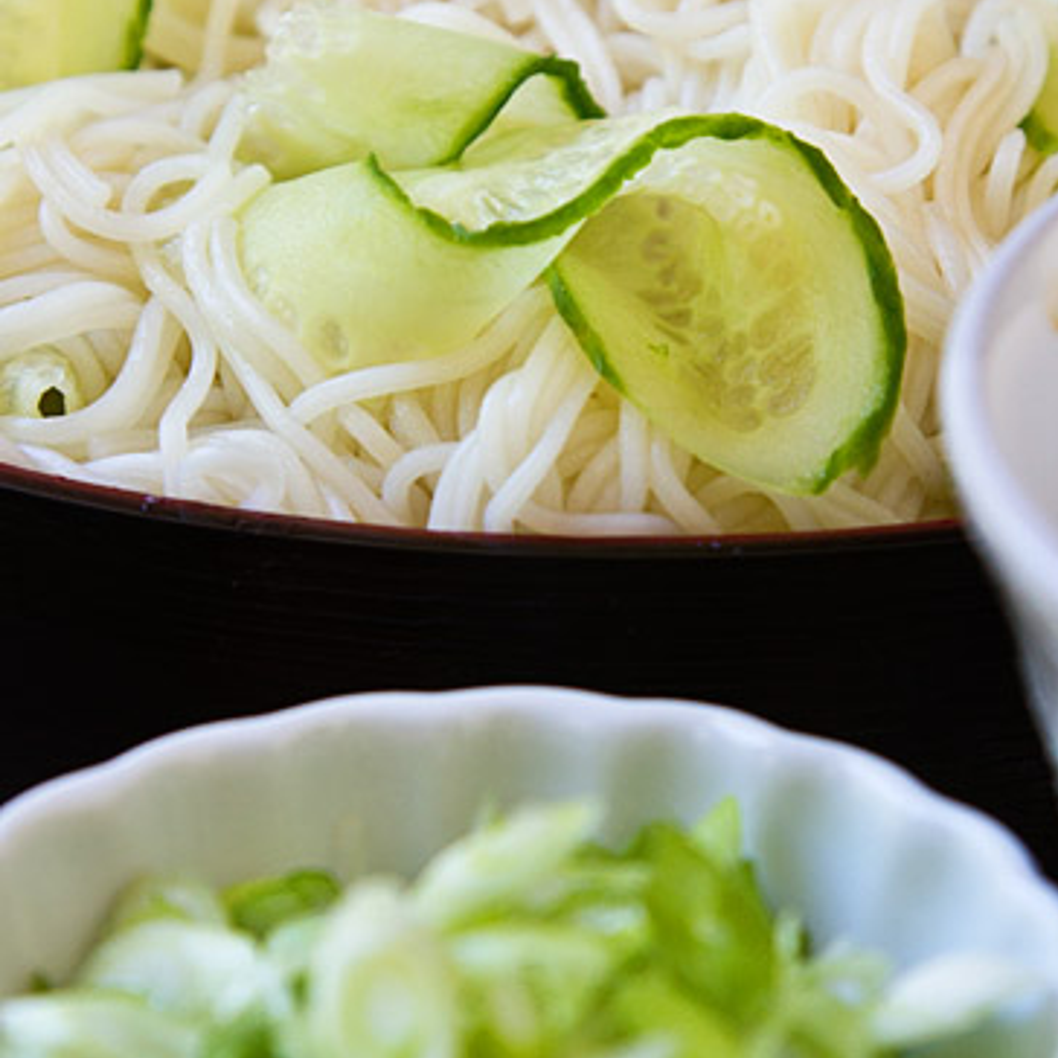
Could you estimate how far the thin cucumber ribbon @ 585,216 is from the camera? (in cm) Just the number.
Answer: 35.2
